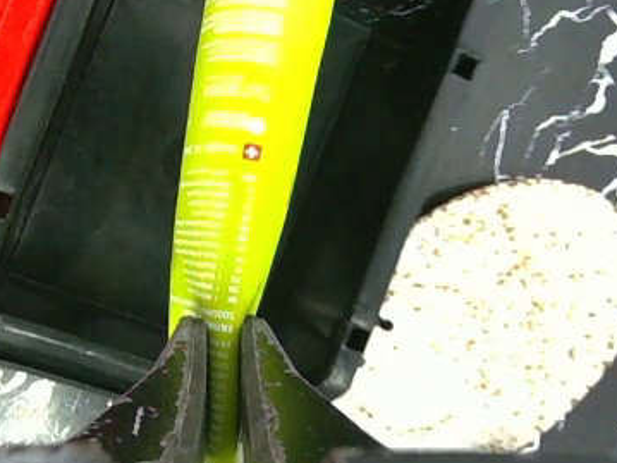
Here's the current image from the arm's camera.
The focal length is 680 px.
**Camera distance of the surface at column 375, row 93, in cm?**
25.0 cm

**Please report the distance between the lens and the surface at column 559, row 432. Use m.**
0.334 m

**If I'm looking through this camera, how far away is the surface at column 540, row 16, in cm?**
30.9 cm

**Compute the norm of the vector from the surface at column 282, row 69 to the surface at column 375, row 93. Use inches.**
4.4 in

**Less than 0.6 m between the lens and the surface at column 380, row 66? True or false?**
True

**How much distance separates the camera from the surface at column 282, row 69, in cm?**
14.3 cm

